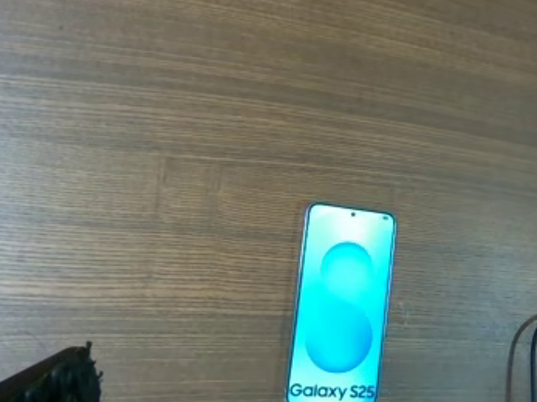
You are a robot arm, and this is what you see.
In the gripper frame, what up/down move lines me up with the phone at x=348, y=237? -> down: 116 mm
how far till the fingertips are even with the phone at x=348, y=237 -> 251 mm
